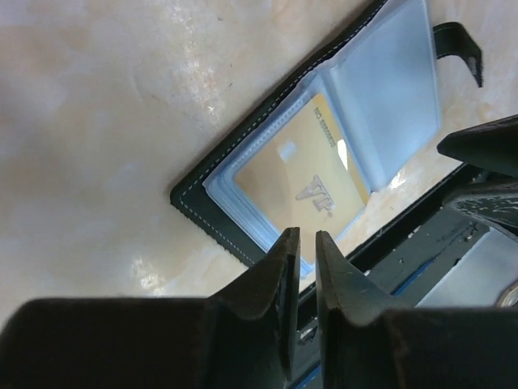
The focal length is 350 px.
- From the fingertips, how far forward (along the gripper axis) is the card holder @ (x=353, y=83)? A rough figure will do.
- 6cm
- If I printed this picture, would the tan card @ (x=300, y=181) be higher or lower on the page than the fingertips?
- Higher
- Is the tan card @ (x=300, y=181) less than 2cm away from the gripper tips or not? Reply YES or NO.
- NO
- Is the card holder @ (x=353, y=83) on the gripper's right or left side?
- Right
